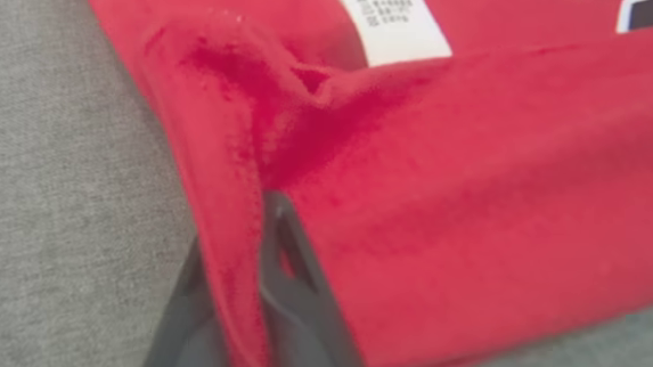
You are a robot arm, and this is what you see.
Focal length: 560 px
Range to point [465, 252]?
~0.124 m
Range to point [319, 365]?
~0.070 m
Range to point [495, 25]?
~0.152 m
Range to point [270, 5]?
~0.148 m
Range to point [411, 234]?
~0.119 m
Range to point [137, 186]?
~0.136 m
